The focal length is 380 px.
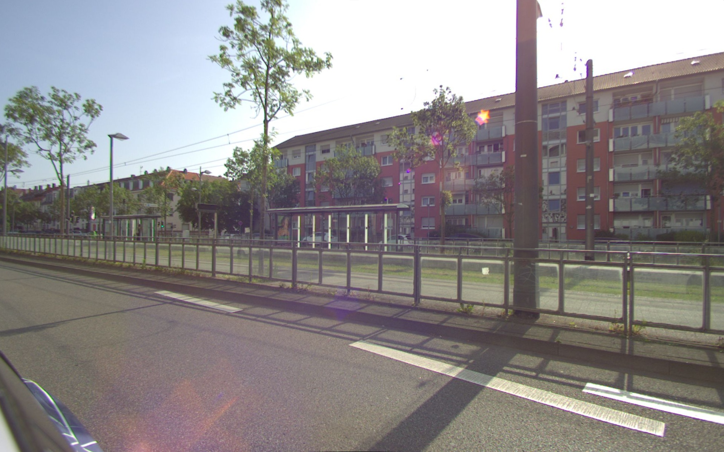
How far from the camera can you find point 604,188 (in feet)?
112

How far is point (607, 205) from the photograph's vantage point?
34.0 meters

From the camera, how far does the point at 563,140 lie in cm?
3630

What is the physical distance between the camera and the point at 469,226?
41.2m

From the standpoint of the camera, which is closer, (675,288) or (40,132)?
(675,288)

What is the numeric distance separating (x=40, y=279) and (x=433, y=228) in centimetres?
3788

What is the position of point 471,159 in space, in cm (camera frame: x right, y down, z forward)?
(1253, -693, 4104)

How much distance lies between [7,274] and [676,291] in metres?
20.2

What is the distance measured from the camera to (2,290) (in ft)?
30.2

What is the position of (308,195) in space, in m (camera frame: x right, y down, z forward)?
(-7.16, -4.29, 56.51)

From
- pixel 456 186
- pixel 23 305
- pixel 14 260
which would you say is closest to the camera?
pixel 23 305

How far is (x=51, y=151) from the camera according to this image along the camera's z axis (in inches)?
698

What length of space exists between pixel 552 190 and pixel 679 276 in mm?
30412

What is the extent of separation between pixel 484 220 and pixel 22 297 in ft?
130

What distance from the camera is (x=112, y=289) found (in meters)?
9.17

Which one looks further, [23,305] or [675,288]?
[675,288]

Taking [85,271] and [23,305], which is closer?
[23,305]

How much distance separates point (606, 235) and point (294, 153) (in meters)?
41.5

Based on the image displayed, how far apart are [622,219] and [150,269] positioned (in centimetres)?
3807

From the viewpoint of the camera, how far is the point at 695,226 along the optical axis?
103 feet

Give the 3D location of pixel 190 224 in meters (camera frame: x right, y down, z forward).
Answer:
(-30.84, -0.05, 69.76)

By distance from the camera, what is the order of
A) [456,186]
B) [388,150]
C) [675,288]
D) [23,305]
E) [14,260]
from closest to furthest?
[23,305] → [675,288] → [14,260] → [456,186] → [388,150]

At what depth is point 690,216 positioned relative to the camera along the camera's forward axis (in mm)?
31540
